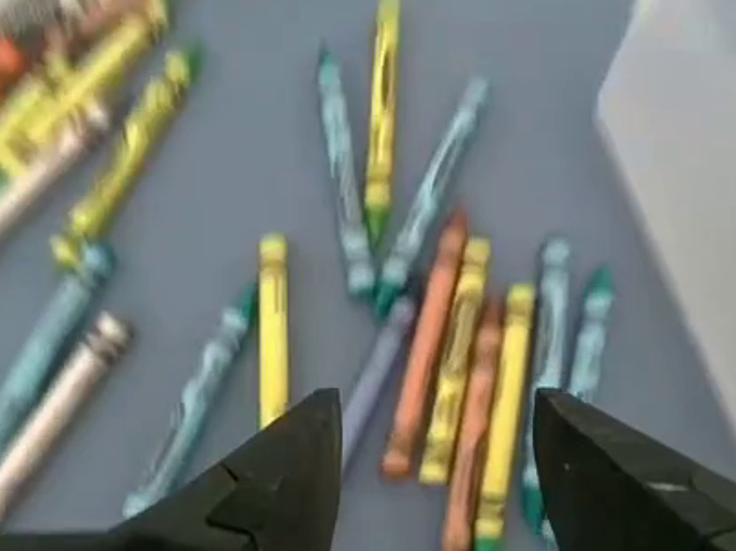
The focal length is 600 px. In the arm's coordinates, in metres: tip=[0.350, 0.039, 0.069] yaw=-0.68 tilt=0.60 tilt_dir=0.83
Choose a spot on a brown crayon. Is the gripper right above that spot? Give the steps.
Brown crayon: at (453, 238)
Going straight down, the gripper lands at: (412, 436)
Error right in the picture ~ 0.014 m
Error up in the picture ~ 0.063 m
Picture right, in the arm's axes = (cos(yaw), sin(yaw)) = (cos(-0.68), sin(-0.68)) = (0.778, -0.629)
Picture up, in the arm's axes = (-sin(yaw), cos(yaw)) = (0.629, 0.778)
Move = error right * picture right + error up * picture up = 0.014 * (0.778, -0.629) + 0.063 * (0.629, 0.778) = (0.051, 0.040) m
Goal = tip + move = (0.350, 0.039) + (0.051, 0.040) = (0.401, 0.079) m
Distance to move = sqrt(0.051**2 + 0.040**2) = 0.065 m
Lined up (within 0.02 m)? 0.065 >= 0.02, so no
